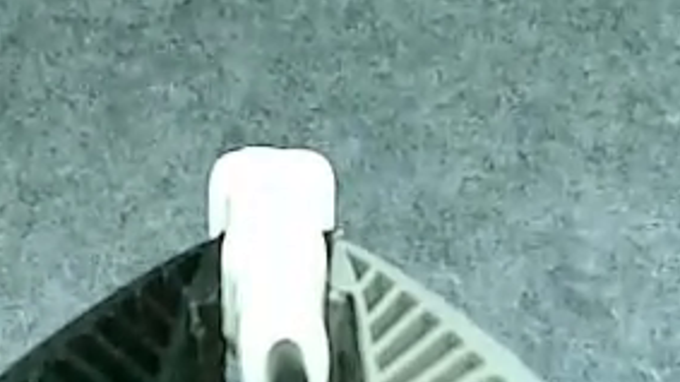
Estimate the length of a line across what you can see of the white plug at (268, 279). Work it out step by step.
Actual size ≈ 1.2 cm
Edges: (222, 279), (327, 279)
Size in pixels = 327 − 222 = 105 px
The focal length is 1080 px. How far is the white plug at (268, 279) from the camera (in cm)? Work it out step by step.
Depth = focal length × actual size / size in pixels = 1080 × 1.2 / 105 = 12.3 cm
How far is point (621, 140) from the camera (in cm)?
23.0
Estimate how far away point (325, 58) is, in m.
0.233
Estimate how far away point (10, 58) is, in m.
0.235
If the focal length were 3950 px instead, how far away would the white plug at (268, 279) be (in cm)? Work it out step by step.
Depth = focal length × actual size / size in pixels = 3950 × 1.2 / 105 = 45.1 cm
